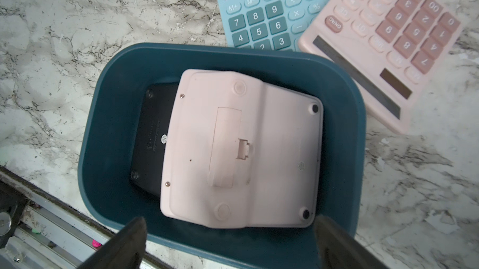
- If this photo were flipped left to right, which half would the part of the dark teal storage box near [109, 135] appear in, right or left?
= right
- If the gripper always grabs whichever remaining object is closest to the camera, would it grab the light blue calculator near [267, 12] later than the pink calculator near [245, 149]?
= yes
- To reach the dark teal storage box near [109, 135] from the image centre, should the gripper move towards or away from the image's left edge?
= towards
